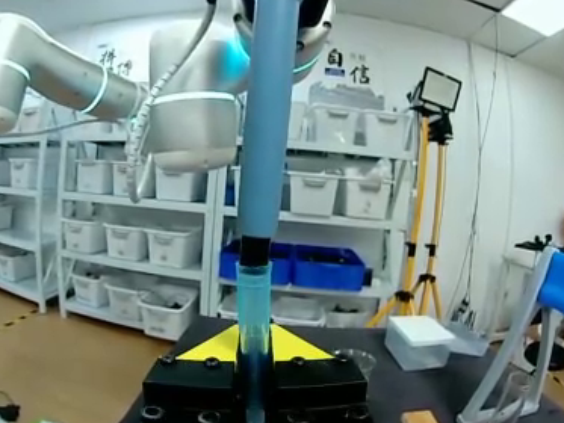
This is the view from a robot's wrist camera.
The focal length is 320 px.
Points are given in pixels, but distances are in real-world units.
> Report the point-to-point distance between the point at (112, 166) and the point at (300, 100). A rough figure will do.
about 1.5 metres
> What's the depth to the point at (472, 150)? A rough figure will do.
about 2.3 metres
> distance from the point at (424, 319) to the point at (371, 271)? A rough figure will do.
about 1.3 metres
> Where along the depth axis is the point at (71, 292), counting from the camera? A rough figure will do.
about 2.2 metres
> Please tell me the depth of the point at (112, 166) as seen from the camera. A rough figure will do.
about 2.0 metres
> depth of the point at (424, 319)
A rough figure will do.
about 0.6 metres
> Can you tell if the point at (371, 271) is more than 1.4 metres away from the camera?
yes
